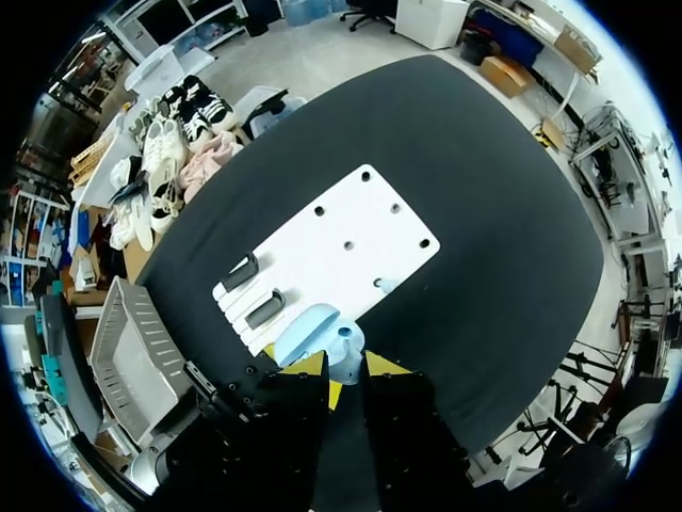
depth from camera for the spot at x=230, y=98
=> 121.1 cm
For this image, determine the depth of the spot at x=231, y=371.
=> 29.3 cm
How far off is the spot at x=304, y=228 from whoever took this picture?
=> 29.4 cm
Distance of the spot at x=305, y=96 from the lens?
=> 116.5 cm
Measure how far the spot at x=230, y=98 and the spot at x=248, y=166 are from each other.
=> 163.6 cm
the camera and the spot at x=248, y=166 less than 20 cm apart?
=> No
